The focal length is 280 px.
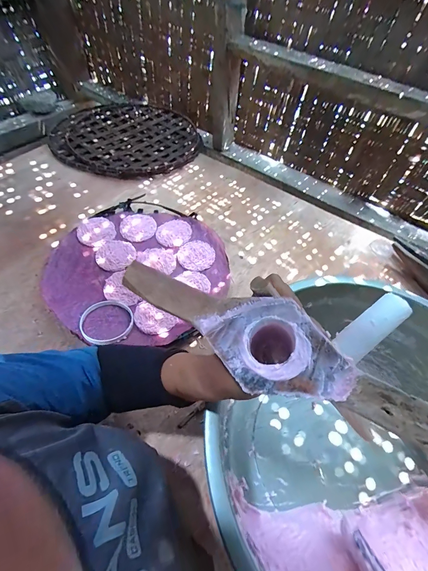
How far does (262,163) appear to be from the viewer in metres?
0.878

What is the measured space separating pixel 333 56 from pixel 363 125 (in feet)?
0.561

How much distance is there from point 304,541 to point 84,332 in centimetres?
41.7

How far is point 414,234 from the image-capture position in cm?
75.2

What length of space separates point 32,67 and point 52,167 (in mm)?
562

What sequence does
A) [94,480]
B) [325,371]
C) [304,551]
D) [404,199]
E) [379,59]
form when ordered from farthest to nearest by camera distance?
[404,199] → [379,59] → [304,551] → [94,480] → [325,371]

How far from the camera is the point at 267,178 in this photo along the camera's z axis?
33.54 inches

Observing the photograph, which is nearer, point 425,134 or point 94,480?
point 94,480

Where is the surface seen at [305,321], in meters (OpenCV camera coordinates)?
(0.066, 0.026, 0.205)

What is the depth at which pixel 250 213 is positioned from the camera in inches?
28.27

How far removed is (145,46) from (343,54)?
53.7 centimetres

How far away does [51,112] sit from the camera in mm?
944

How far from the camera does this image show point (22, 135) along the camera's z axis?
89.3cm

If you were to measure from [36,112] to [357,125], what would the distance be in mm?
992

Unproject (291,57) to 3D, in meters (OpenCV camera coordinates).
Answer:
(0.173, -0.513, 0.635)

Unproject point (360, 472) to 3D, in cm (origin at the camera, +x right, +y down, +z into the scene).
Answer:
(22.5, 28.5, 43.2)

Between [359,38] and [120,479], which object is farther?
[359,38]

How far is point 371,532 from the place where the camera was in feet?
1.083

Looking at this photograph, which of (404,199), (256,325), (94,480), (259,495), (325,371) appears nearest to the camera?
(325,371)

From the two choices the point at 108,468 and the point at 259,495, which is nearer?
the point at 108,468

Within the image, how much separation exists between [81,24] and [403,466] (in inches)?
47.92

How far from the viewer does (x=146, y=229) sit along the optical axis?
629 millimetres

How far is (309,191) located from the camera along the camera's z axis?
83.1 centimetres
